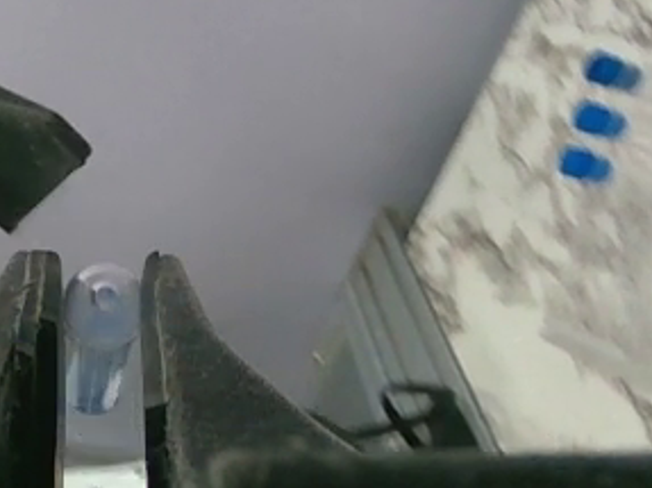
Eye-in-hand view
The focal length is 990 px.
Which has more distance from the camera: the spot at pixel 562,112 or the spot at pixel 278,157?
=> spot at pixel 278,157
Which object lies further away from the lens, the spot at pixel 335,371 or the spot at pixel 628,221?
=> spot at pixel 335,371
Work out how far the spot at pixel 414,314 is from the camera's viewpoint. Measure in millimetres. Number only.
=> 686
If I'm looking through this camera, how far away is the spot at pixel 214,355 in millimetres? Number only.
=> 102
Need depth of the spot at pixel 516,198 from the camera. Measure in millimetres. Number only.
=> 605
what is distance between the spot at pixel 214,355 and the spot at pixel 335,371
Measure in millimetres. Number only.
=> 695
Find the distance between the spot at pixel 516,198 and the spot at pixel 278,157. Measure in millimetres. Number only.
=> 196
